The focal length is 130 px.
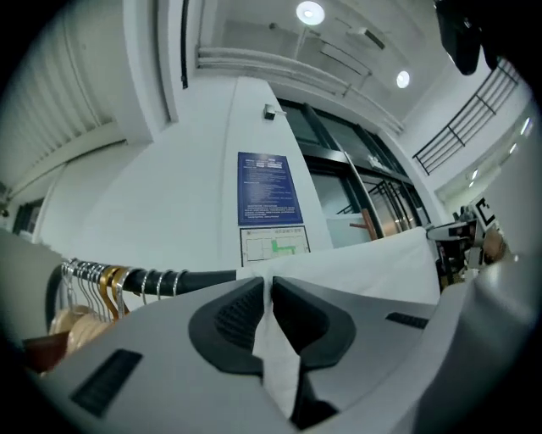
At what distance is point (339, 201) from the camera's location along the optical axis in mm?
1376

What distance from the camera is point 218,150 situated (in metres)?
0.686

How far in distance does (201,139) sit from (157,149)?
0.294m

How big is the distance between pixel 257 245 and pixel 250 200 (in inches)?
8.17

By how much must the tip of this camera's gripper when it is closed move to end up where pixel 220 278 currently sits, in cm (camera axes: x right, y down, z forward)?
(-6.0, 1.4, 1.2)

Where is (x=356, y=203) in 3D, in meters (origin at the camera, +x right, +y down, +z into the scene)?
(1.042, -0.126, 1.374)

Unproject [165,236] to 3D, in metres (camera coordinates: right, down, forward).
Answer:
(-0.429, 0.090, 0.439)

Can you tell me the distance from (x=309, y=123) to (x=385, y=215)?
6.976 ft

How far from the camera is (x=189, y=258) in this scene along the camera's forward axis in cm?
42.8

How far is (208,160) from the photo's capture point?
0.641 m

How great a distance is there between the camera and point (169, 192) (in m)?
0.519

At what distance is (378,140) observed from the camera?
2.923 m

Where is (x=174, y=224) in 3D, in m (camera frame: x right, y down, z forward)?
(-0.400, 0.042, 0.469)

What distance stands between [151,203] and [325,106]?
3.636 meters

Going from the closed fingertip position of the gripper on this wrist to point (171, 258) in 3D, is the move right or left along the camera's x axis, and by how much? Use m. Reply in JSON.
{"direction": "left", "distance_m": 0.389}

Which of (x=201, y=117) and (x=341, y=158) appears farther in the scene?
(x=341, y=158)

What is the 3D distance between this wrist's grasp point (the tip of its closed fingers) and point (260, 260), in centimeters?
39.9

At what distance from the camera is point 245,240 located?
1.654ft

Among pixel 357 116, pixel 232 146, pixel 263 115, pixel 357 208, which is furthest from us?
pixel 357 116

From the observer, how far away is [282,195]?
0.634 metres

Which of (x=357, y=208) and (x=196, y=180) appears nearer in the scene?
(x=196, y=180)

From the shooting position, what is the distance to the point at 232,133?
2.554ft

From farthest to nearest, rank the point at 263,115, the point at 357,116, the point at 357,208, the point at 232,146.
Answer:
the point at 357,116 → the point at 357,208 → the point at 263,115 → the point at 232,146

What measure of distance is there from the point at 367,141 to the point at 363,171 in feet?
6.488

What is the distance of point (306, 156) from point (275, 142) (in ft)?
1.965

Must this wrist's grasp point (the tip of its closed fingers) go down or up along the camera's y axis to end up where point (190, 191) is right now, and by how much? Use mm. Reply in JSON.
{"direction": "up", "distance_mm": 163}
